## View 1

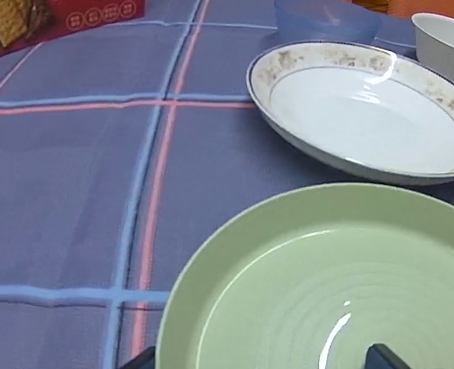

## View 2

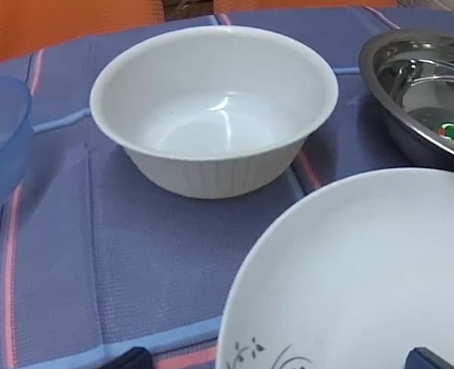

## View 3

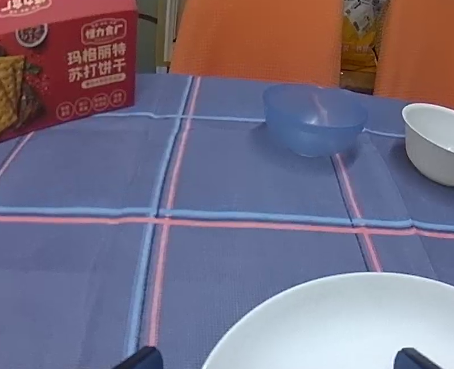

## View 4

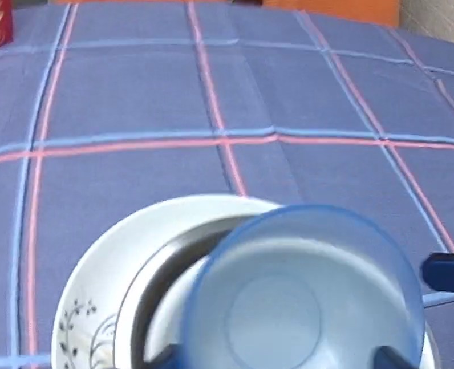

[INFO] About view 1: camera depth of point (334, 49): 0.335 metres.
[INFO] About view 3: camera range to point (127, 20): 0.401 metres.
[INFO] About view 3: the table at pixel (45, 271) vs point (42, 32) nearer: The table at pixel (45, 271).
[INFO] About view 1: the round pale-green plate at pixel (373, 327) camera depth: 0.150 metres.
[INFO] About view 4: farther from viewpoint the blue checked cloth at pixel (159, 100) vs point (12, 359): The blue checked cloth at pixel (159, 100).
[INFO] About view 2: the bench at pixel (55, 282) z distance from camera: 0.177 metres.
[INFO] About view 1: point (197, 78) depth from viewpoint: 0.331 metres.
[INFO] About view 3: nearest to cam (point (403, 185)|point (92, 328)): Point (92, 328).
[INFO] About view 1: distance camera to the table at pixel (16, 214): 0.214 metres.
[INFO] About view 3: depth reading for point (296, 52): 0.894 metres.
